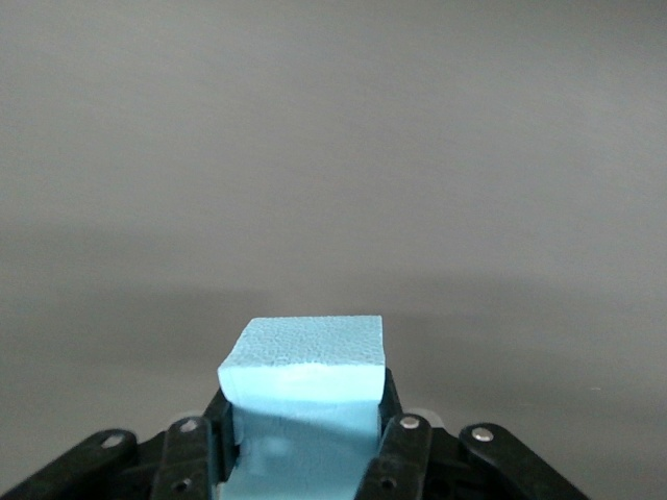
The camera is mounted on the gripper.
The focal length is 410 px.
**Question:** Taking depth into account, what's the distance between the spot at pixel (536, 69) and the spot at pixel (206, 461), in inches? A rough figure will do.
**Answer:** Estimated: 13 inches.

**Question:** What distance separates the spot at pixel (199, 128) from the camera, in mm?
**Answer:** It's roughly 295 millimeters from the lens.

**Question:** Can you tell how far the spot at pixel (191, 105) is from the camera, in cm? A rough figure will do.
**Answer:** Around 29 centimeters.

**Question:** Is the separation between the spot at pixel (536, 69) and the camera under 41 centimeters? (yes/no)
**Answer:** Yes.

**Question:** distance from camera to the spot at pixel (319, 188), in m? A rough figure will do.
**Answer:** I'd estimate 0.30 meters.

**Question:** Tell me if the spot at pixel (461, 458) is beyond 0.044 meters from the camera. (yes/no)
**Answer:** Yes.

